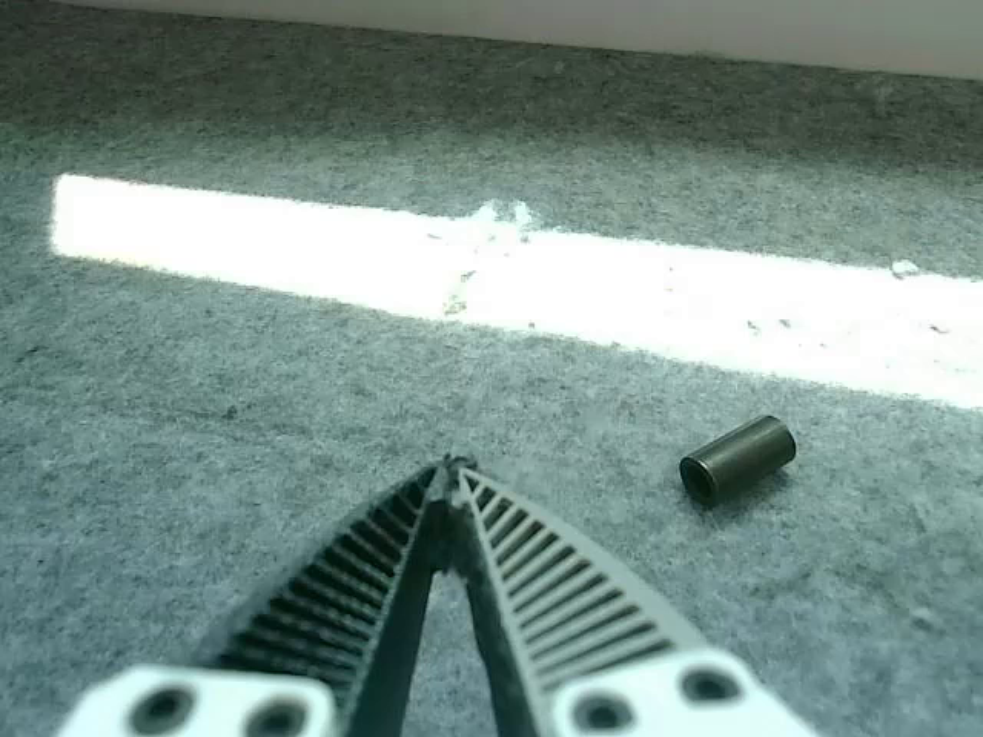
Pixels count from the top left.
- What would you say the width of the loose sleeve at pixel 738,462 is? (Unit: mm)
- The loose sleeve at pixel 738,462 is roughly 18 millimetres across.
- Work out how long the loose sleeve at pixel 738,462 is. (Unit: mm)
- Tip to tip, the loose sleeve at pixel 738,462 measures about 38 millimetres.
